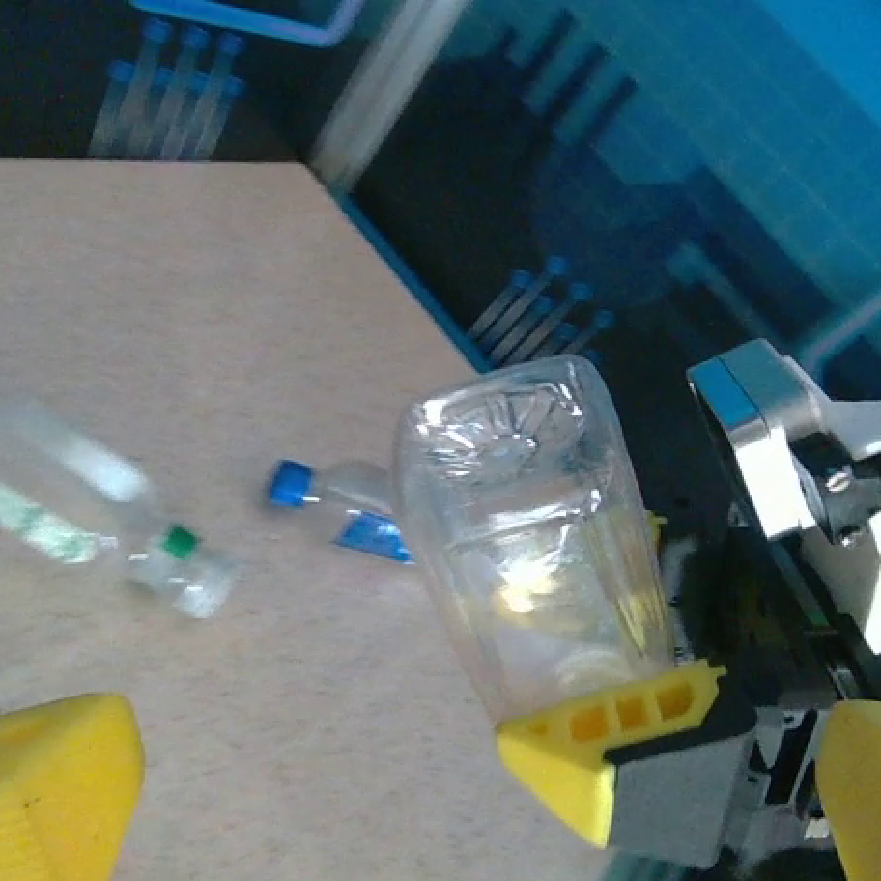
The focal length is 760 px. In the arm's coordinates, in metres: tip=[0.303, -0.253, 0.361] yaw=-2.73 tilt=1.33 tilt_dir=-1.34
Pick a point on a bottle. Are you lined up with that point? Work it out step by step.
Bottle: at (342, 497)
Going straight down, the gripper lands: below the picture
Offset right in the picture ~ 0.093 m
Offset up in the picture ~ 0.317 m
Picture right, in the arm's axes = (cos(yaw), sin(yaw)) = (cos(-2.73), sin(-2.73)) = (-0.916, -0.400)
Picture up, in the arm's axes = (-sin(yaw), cos(yaw)) = (0.400, -0.916)
Move = offset right * picture right + offset up * picture up = 0.093 * (-0.916, -0.400) + 0.317 * (0.400, -0.916) = (0.042, -0.328) m
New position = tip + move = (0.303, -0.253) + (0.042, -0.328) = (0.345, -0.581) m
Distance to move = sqrt(0.042**2 + (-0.328)**2) = 0.331 m
Lined up (within 0.02 m)? 0.331 >= 0.02, so no
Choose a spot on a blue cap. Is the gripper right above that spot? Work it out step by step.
Blue cap: at (292, 478)
Going straight down, the gripper lands: below the picture
Offset right in the picture ~ 0.057 m
Offset up in the picture ~ 0.320 m
Picture right, in the arm's axes = (cos(yaw), sin(yaw)) = (cos(-2.73), sin(-2.73)) = (-0.916, -0.400)
Picture up, in the arm's axes = (-sin(yaw), cos(yaw)) = (0.400, -0.916)
Move = offset right * picture right + offset up * picture up = 0.057 * (-0.916, -0.400) + 0.320 * (0.400, -0.916) = (0.076, -0.316) m
New position = tip + move = (0.303, -0.253) + (0.076, -0.316) = (0.379, -0.569) m
Distance to move = sqrt(0.076**2 + (-0.316)**2) = 0.325 m
Lined up (within 0.02 m)? 0.325 >= 0.02, so no
